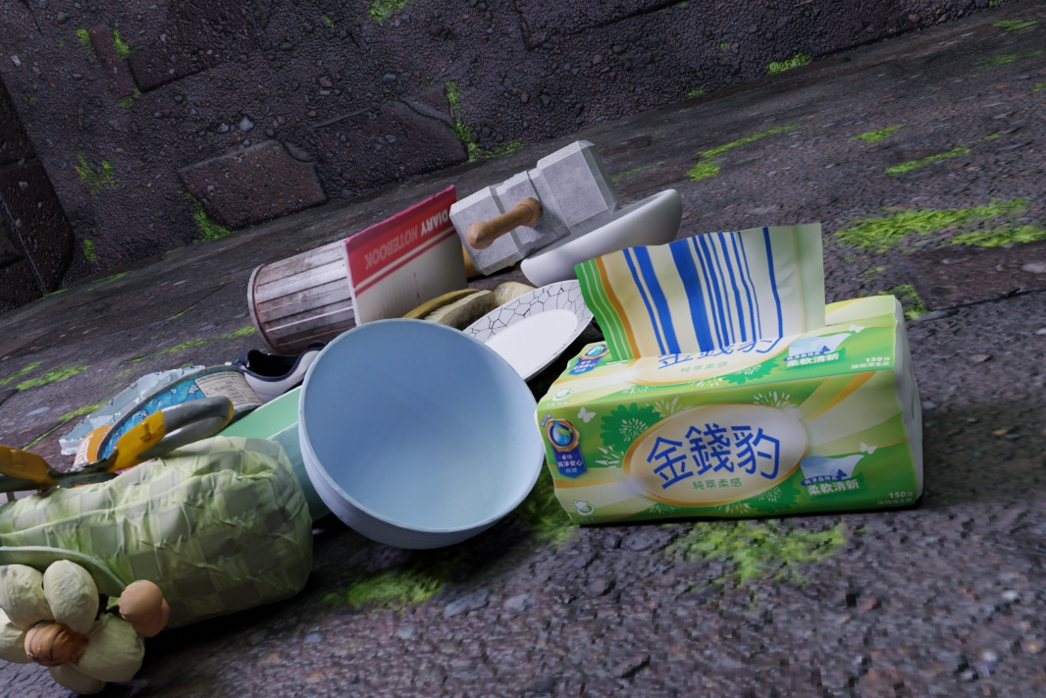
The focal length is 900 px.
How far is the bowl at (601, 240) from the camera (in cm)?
92.9
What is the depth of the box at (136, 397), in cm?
103.5
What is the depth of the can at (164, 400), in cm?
72.0
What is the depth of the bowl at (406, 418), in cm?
55.5
